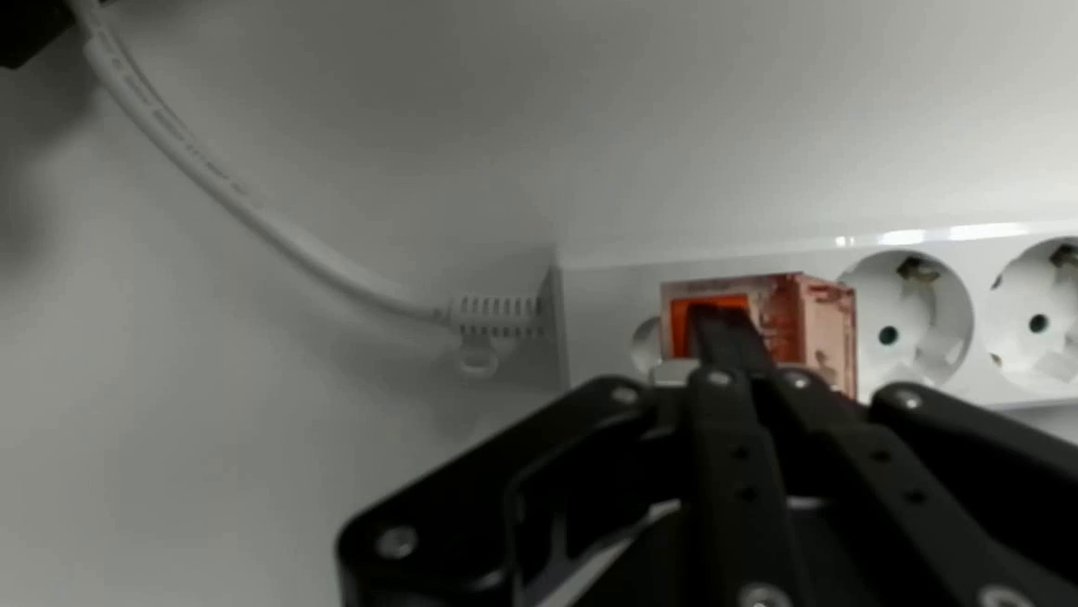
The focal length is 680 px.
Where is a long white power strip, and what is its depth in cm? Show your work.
Position in the image: (1041, 320)
Edges: (869, 235), (877, 387)
Apparent span = sqrt((877 - 869)^2 + (387 - 235)^2) = 152 px
Physical span ≈ 4.2 cm
Depth = focal length * physical span / apparent span = 680 * 4.2 / 152 = 18.8 cm
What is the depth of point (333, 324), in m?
0.21
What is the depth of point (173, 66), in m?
0.20
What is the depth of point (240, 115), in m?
0.20
